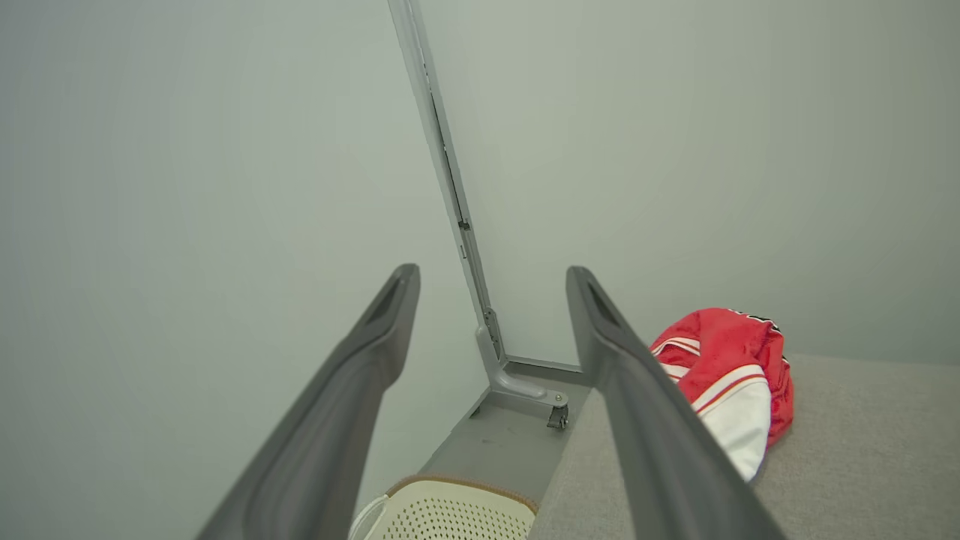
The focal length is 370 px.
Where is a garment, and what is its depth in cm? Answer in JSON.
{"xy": [730, 359], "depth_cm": 34.7}
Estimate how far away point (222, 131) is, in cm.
48.8
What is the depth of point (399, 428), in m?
0.737
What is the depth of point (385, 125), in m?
0.712
